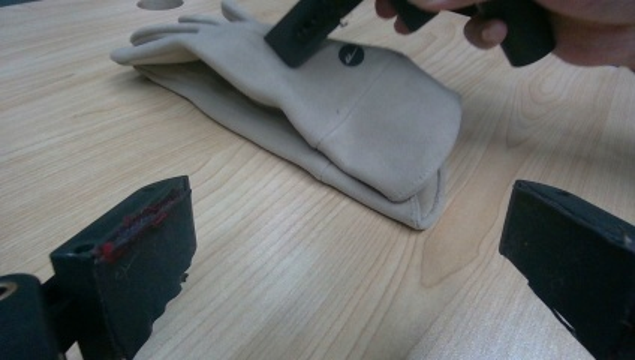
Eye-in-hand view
Prompt: Is it the case that the spot at column 315, row 324 is closer to the camera than the spot at column 442, row 57?
Response: yes

Prompt: The spot at column 228, row 264 to the spot at column 168, row 225, how far (centimeters)? Leave out the unit.
Response: 7.1

Prompt: what depth is the spot at column 168, row 225 at
Report lengths in centimeters. Leave out the unit.
Response: 7.4

Prompt: How much distance separates the camera from the spot at column 231, row 30 (centimeters)? Leave out the unit.
Response: 19.4

Prompt: Find the real distance, not the image one, between the spot at column 231, row 30 and the spot at column 199, row 291. Report lengths in centimeters. Leave out the unit.
Response: 14.9

Prompt: Is the spot at column 366, row 24 set back farther from the camera than the spot at column 199, row 291?
Response: yes

